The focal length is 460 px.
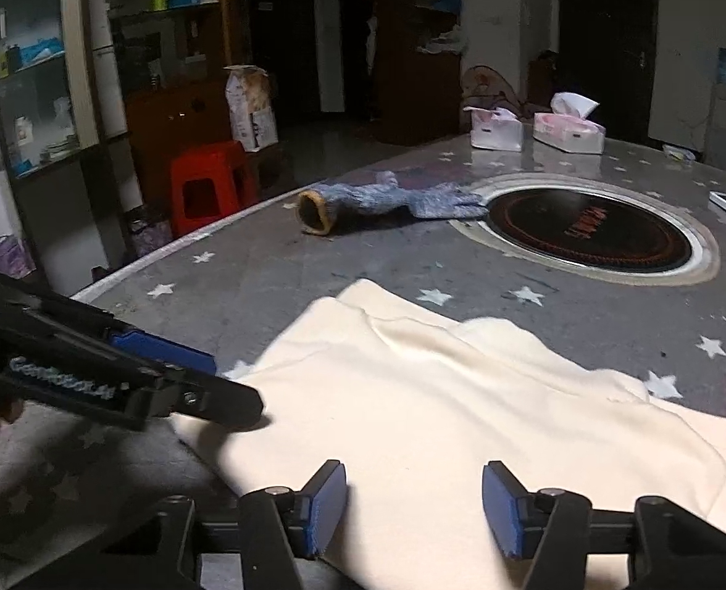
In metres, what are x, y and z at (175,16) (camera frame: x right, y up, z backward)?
(-1.009, 1.483, -1.942)

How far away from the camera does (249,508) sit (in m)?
0.087

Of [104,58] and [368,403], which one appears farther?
[104,58]

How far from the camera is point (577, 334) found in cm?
27.8

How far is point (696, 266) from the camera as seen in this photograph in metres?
0.359

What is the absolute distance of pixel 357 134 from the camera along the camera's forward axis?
438.2 cm

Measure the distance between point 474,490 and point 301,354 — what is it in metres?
0.121

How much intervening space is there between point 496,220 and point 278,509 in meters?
0.427

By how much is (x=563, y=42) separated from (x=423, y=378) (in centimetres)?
502.4

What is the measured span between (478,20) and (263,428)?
14.662 ft

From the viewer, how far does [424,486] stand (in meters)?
0.163

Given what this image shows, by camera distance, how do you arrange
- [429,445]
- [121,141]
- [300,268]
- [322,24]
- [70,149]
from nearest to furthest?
[429,445] < [300,268] < [70,149] < [121,141] < [322,24]

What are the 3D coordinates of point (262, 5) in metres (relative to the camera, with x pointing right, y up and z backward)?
(-1.121, 3.060, -4.050)

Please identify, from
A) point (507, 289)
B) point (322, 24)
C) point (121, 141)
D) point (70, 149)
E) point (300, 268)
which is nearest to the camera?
point (507, 289)

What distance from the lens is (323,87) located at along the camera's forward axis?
15.624ft

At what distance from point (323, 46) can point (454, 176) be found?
4764 millimetres

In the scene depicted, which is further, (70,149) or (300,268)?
(70,149)

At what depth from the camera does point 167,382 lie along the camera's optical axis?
150 millimetres

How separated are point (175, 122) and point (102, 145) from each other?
60.3cm

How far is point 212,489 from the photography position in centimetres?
19.5

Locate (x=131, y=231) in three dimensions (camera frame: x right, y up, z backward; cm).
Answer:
(-95.9, 28.9, -172.1)

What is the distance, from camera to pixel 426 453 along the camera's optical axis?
0.177 metres
